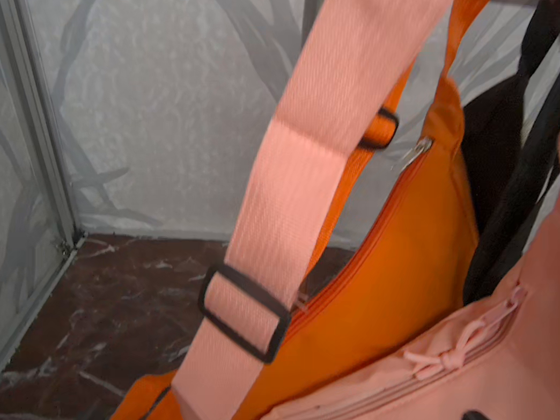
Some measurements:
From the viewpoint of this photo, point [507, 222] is 24 cm away.
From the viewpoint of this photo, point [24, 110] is 47 cm away.
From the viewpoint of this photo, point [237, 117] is 53 cm away.
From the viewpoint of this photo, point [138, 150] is 54 cm away.
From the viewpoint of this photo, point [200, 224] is 61 cm away.
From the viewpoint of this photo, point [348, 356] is 26 cm away.
